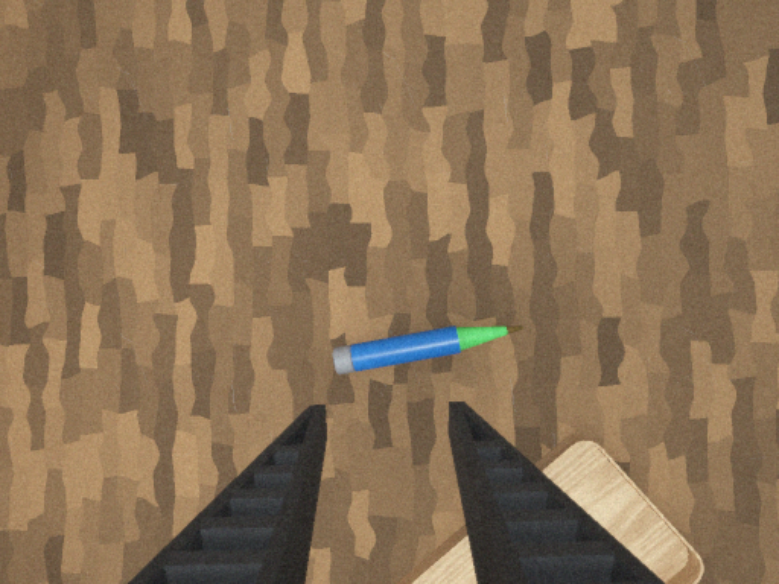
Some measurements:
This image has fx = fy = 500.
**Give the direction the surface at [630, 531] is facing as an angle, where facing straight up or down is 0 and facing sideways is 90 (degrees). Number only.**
0

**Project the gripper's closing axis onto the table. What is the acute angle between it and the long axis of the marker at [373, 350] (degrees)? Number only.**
10

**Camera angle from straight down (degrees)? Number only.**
5

